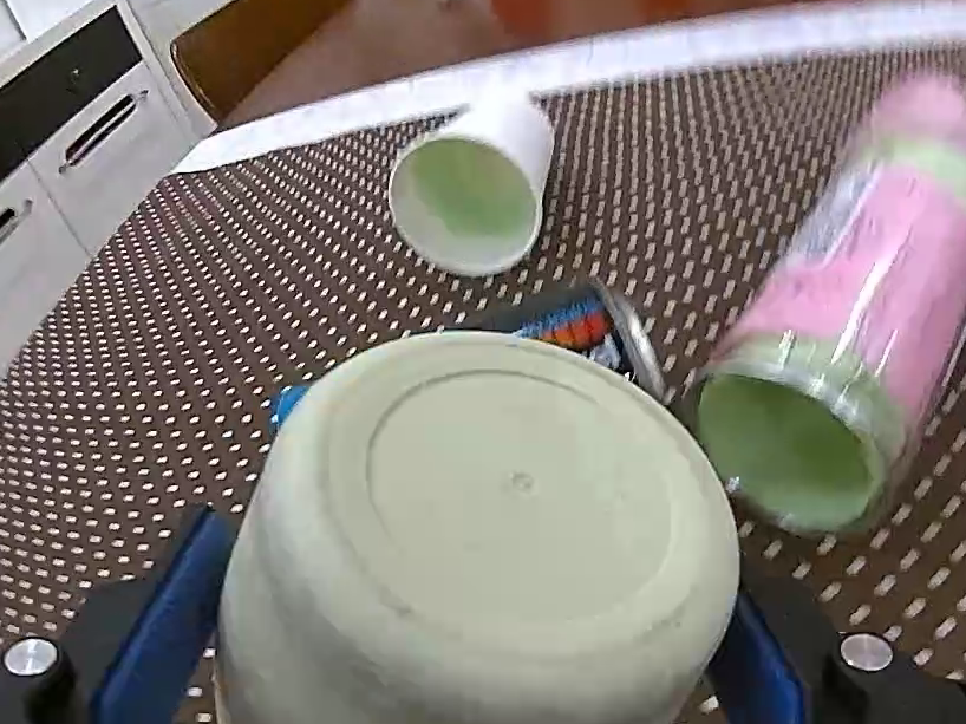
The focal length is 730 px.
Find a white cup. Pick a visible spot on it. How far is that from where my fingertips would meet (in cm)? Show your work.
Where the fingertips would meet: pixel (454, 523), depth ≈ 12.9 cm
White cup: pixel (467, 187), depth ≈ 35.0 cm
Forward = object depth − fingertip depth = 35.0 − 12.9 = 22.1 cm
Right of the fingertips ≈ 0.8 cm
Down from the fingertips ≈ -10.2 cm
Distance = √(forward² + right² + down²) = √(22.1² + 0.8² + (-10.2)²) = 24.4 cm
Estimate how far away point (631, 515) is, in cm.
8.4
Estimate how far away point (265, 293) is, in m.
0.420
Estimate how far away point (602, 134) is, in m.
0.429
